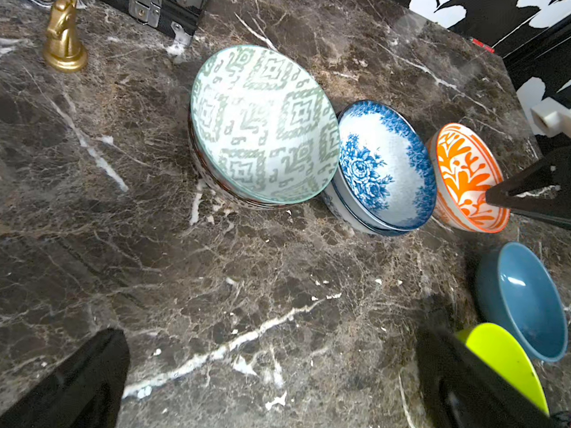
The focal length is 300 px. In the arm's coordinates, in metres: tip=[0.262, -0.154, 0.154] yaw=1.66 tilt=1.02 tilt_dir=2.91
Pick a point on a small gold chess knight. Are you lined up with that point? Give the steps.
Small gold chess knight: pixel (63, 36)
Going straight down, the gripper lands at: (178, 339)
Error right in the picture ≈ -0.111 m
Error up in the picture ≈ 0.180 m
Picture right, in the arm's axes = (cos(yaw), sin(yaw)) = (cos(1.66), sin(1.66)) = (-0.089, 0.996)
Picture up, in the arm's axes = (-sin(yaw), cos(yaw)) = (-0.996, -0.089)
Move = error right * picture right + error up * picture up = -0.111 * (-0.089, 0.996) + 0.180 * (-0.996, -0.089) = (-0.169, -0.127) m
Goal = tip + move = (0.262, -0.154) + (-0.169, -0.127) = (0.093, -0.281) m
Distance to move = sqrt((-0.169)^2 + (-0.127)^2) = 0.211 m
Lined up (within 0.02 m)? 0.211 >= 0.02, so no
